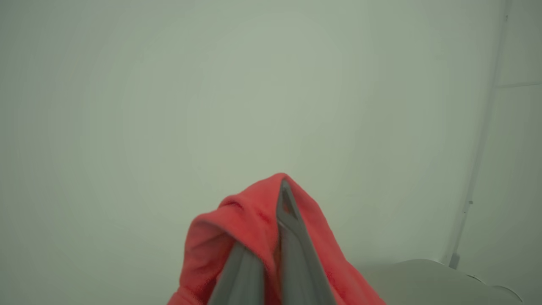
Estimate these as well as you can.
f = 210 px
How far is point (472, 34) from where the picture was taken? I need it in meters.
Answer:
About 0.650 m.
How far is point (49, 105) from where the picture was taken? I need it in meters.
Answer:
About 0.405 m.
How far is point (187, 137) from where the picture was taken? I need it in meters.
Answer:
About 0.514 m.
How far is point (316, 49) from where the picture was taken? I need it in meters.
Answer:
About 0.575 m.
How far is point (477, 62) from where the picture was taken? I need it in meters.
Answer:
About 0.678 m.
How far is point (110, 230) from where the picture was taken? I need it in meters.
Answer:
About 0.486 m.
